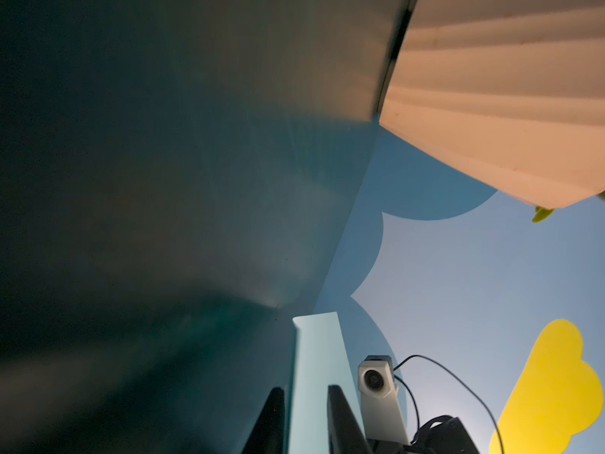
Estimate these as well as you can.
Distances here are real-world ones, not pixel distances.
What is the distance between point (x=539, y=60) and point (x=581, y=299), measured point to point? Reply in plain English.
61.1 centimetres or so.
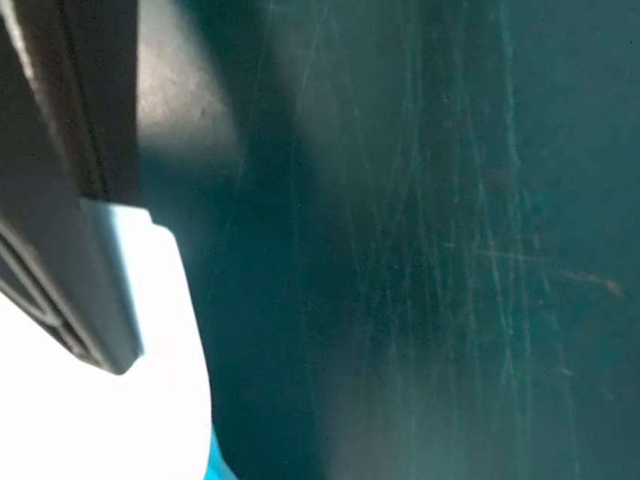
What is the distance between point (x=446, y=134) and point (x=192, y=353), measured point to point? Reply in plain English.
7.1 centimetres or so.
